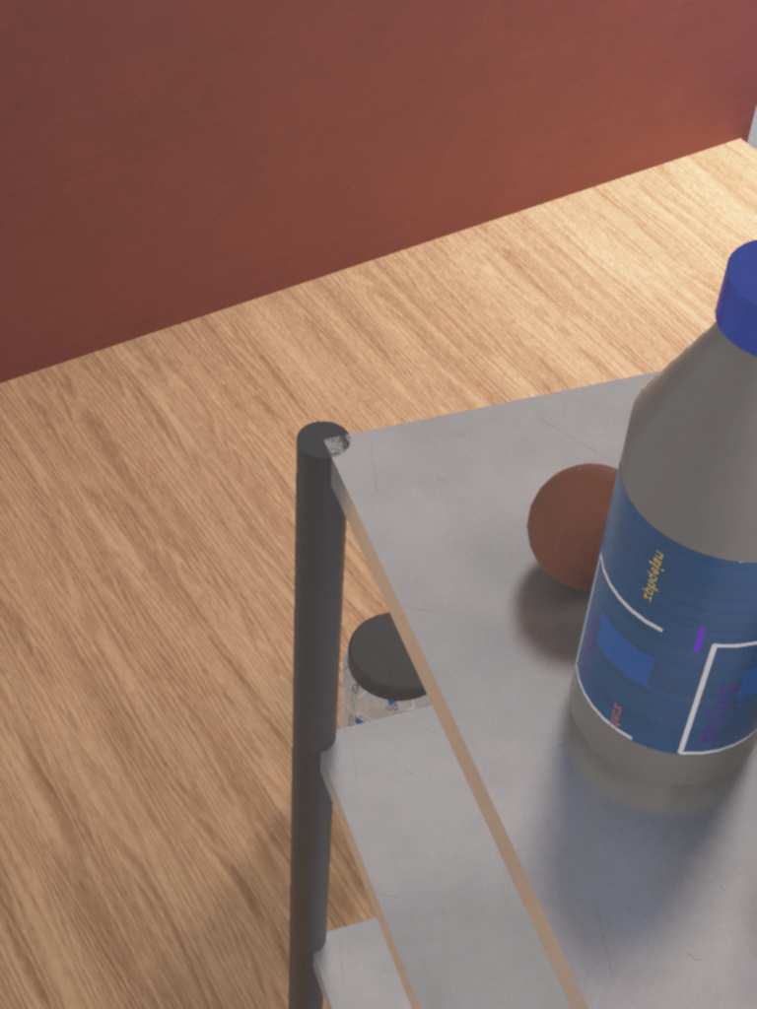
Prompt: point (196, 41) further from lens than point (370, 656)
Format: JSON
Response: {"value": true}

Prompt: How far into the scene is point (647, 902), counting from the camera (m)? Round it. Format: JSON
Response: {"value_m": 0.42}

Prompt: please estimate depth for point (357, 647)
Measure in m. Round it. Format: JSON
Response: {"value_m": 1.02}

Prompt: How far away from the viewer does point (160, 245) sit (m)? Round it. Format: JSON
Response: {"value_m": 1.34}

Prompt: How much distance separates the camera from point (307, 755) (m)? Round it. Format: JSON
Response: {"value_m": 0.66}

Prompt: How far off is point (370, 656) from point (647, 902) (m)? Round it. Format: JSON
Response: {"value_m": 0.60}

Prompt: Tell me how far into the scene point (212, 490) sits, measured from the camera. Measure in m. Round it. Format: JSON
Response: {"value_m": 1.27}

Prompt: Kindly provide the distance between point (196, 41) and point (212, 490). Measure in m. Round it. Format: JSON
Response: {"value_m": 0.36}

